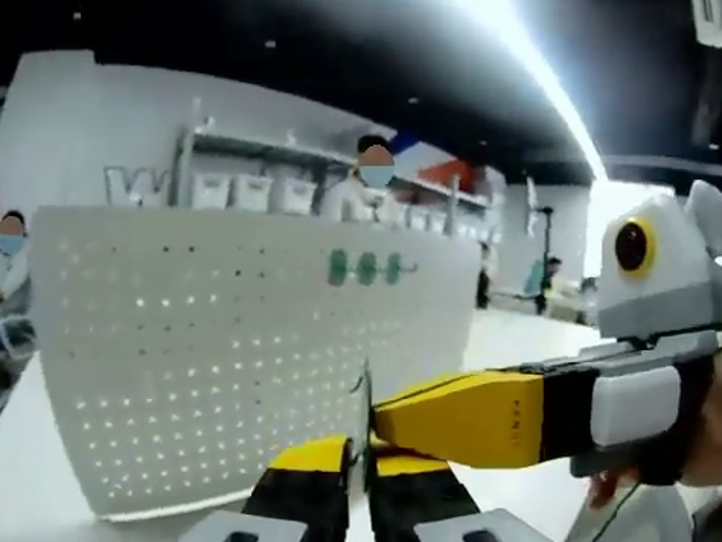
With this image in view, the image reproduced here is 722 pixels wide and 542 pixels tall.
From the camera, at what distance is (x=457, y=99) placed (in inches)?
116.82

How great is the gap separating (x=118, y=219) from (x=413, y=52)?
2812mm

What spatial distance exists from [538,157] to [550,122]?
1059mm

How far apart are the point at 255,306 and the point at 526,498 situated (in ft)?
1.595

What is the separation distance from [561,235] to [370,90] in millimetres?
3942

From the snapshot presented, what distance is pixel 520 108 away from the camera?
2.957 m

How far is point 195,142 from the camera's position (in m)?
2.033

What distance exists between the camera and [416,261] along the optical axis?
0.504 m

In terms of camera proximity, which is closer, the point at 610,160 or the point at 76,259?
the point at 76,259

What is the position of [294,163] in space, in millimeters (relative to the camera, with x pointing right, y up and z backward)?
(-631, 1036, -2954)

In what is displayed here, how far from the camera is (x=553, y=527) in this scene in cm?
28.4

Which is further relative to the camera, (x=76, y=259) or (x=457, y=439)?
(x=76, y=259)

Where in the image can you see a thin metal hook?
(366, 398)

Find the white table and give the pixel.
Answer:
(29, 519)

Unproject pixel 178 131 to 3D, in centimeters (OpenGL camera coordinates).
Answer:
(-154.1, 121.0, -226.8)

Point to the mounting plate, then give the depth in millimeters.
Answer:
[227,353], 317 millimeters

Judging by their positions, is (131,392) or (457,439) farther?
(131,392)

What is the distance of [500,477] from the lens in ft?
1.380

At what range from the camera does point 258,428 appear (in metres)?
0.351

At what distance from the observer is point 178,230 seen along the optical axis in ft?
0.881
